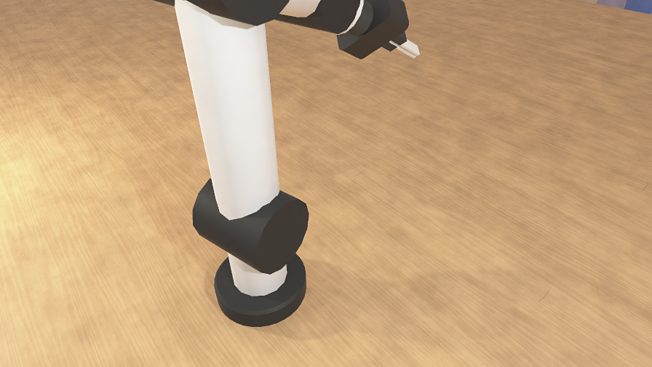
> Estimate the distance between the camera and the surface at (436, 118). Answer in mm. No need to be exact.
1027 millimetres.
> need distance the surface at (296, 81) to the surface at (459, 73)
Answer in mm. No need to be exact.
499 millimetres.
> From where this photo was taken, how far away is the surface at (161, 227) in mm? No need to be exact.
717 millimetres.
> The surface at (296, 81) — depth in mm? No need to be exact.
1207 millimetres.
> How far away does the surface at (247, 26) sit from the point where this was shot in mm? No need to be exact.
352 millimetres.
